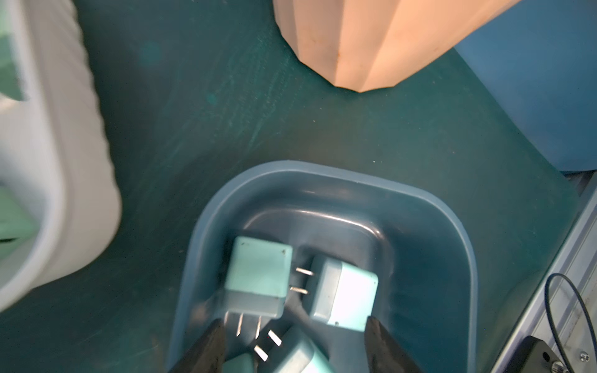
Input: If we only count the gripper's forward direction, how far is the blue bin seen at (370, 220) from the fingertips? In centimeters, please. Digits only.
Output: 8.3
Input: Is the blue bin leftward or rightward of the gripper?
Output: right
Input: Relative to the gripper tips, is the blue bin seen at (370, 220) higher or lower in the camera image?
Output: higher
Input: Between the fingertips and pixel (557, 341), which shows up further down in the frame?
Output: pixel (557, 341)
